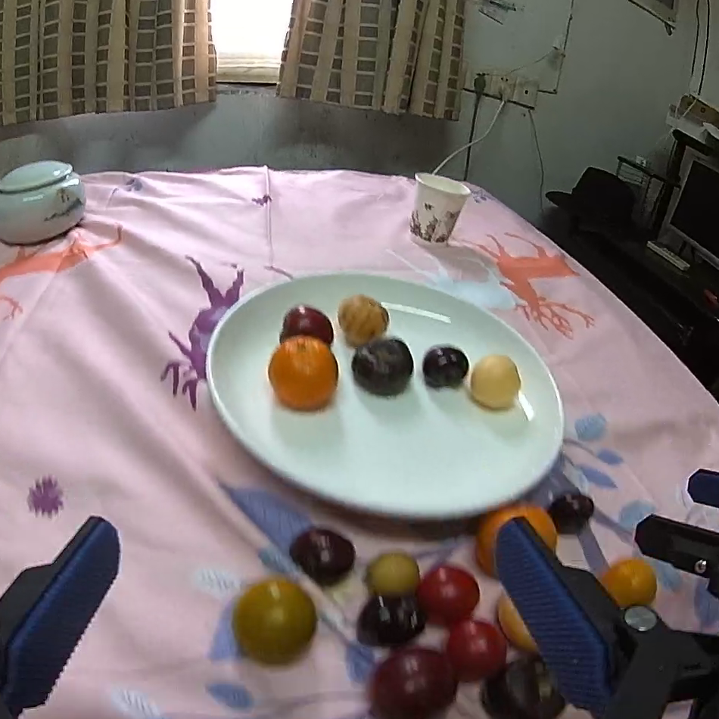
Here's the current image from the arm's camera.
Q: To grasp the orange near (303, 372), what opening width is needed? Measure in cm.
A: ~4.5 cm
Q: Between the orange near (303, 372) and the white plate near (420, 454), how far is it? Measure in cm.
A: ~9.2 cm
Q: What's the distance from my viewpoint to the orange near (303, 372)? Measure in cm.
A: ~29.6 cm
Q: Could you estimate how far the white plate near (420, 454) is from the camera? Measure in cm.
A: ~29.4 cm
